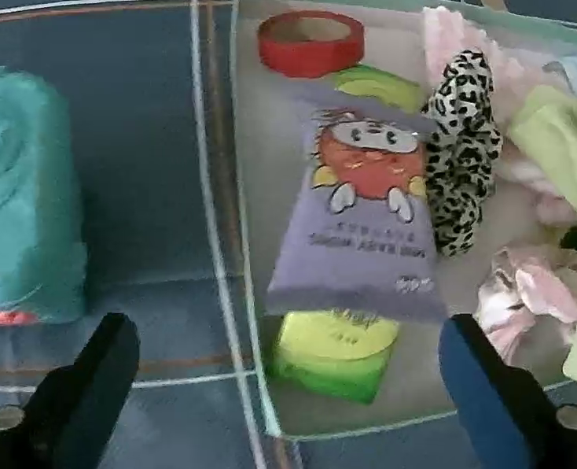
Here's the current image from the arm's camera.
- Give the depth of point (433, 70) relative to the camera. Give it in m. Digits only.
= 0.253
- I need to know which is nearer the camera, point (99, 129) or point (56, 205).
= point (56, 205)
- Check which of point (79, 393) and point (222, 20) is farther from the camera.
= point (222, 20)
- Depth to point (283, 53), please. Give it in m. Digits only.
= 0.230
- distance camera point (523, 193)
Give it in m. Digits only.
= 0.261
